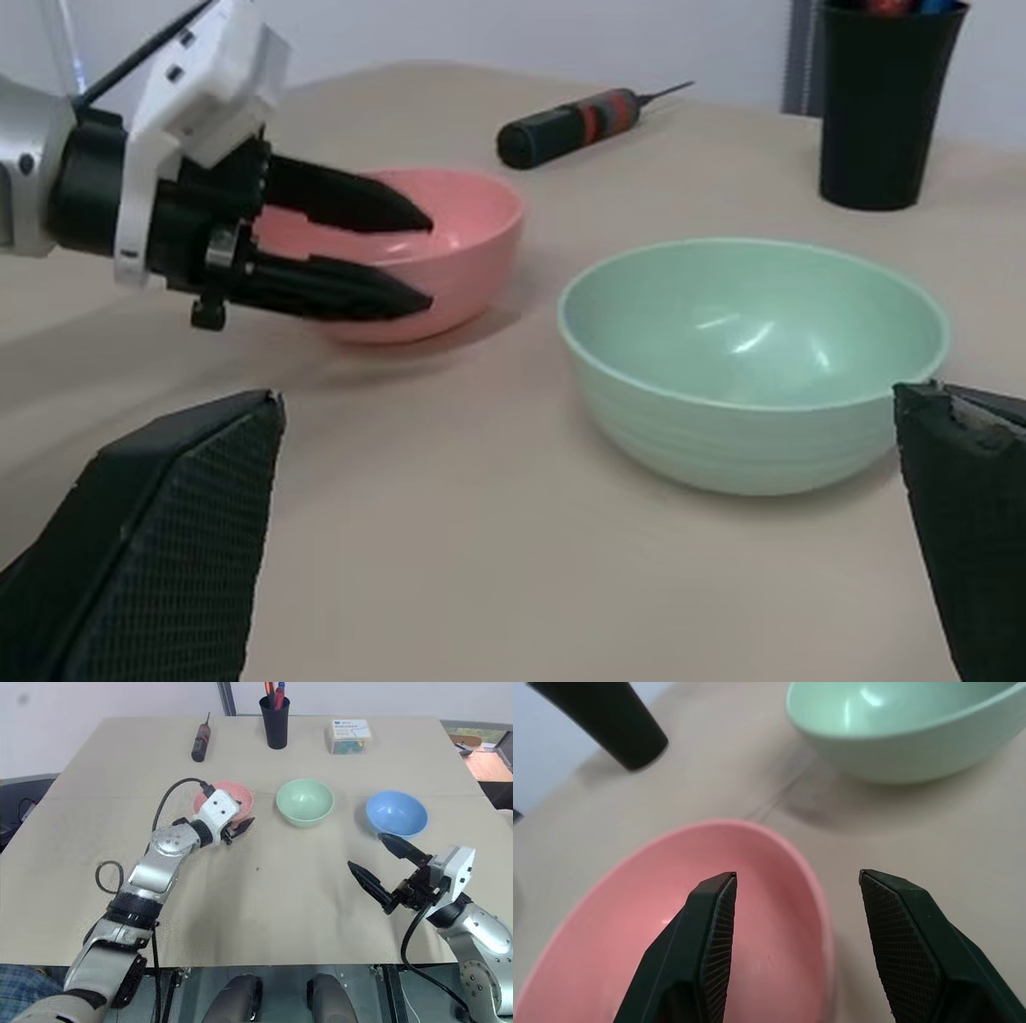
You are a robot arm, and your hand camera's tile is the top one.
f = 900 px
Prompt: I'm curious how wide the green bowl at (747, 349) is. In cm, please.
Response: About 11.4 cm

